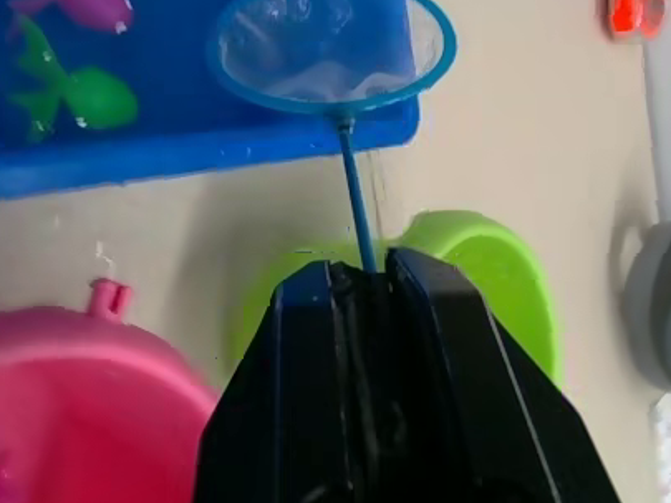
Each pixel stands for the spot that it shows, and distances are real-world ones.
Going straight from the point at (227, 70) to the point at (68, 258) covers 8.5 centimetres.
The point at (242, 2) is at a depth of 18.7 centimetres.
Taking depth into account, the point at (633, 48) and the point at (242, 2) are 47.0 centimetres apart.
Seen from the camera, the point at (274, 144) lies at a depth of 17.4 centimetres.
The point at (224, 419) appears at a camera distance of 6.5 centimetres.
